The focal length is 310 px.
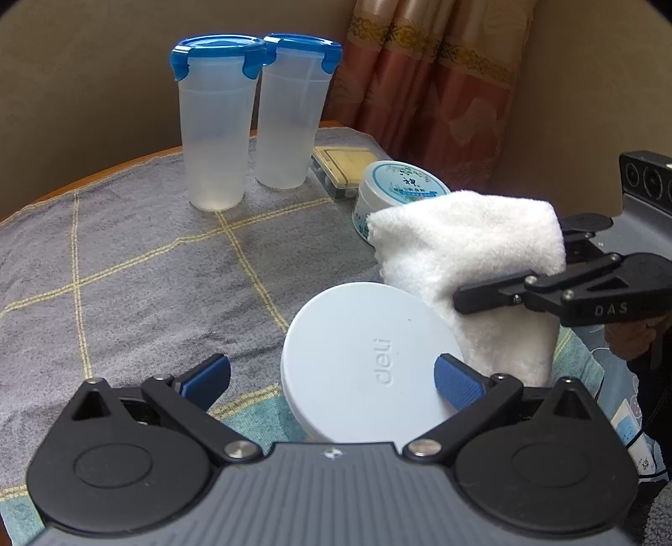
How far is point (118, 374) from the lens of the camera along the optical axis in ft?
0.568

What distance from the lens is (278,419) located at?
0.186 metres

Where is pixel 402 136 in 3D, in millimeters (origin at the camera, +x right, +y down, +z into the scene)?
(182, -379, 733)

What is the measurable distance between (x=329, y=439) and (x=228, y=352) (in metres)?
0.110

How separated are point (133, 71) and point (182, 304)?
46.9 centimetres

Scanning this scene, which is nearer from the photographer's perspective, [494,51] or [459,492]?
[459,492]

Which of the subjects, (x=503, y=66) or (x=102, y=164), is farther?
(x=503, y=66)

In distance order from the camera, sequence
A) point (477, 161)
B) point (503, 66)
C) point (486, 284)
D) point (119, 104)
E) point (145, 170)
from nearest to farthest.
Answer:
point (486, 284) → point (145, 170) → point (119, 104) → point (503, 66) → point (477, 161)

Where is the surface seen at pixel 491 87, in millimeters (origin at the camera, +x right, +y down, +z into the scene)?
(456, -562, 681)

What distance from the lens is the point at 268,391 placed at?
7.75 inches

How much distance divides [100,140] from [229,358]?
519mm

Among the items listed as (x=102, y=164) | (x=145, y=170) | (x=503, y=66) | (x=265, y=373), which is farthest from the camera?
(x=503, y=66)

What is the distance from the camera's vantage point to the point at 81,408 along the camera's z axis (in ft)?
0.209

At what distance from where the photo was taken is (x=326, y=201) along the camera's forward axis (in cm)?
33.9

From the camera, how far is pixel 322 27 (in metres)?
0.519

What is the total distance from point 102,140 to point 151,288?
16.88 inches

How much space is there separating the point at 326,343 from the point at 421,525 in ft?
0.390

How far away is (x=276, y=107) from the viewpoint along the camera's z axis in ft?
0.859

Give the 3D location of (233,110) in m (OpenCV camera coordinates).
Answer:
(-0.080, -0.140, 0.217)

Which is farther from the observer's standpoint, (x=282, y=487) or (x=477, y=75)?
(x=477, y=75)

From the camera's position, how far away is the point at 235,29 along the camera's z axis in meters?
0.423

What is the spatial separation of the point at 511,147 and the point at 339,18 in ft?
2.354

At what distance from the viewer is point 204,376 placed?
0.368 ft
